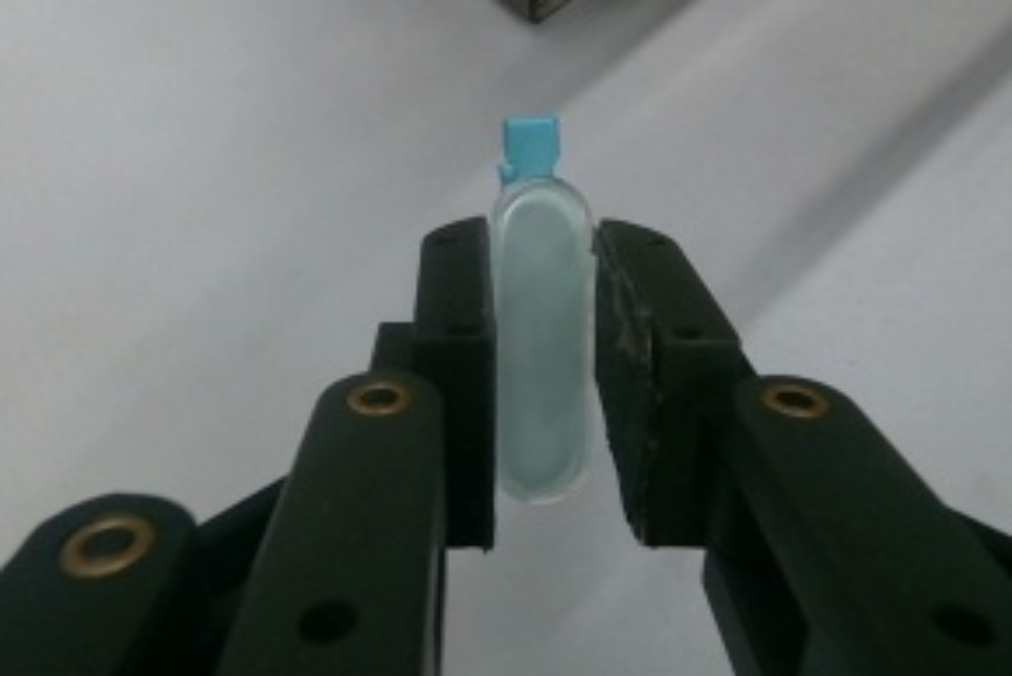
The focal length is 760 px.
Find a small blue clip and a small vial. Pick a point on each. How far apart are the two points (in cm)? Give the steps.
Small blue clip: at (534, 134), depth: about 10.2 cm
Small vial: at (541, 218), depth: about 9.7 cm
Offset in the image plane: about 1.2 cm
Depth offset = 10.2 - 9.7 = 0.5 cm
Straight-line distance = sqrt(offset in the image plane^2 + depth offset^2) = sqrt(1.2^2 + 0.5^2) = 1.3 cm
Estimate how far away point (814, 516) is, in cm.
6.1
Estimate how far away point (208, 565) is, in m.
0.065
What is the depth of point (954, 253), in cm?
17.3
